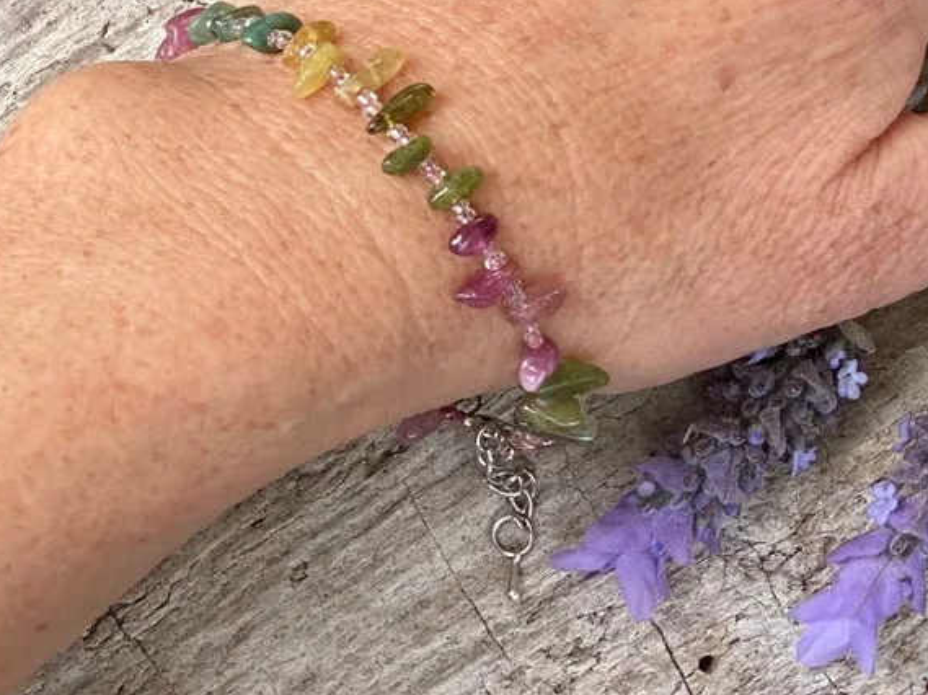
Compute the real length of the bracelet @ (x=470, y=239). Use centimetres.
7
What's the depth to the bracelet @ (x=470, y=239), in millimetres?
324
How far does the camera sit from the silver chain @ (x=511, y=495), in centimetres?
35
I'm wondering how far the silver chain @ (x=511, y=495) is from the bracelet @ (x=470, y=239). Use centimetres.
4
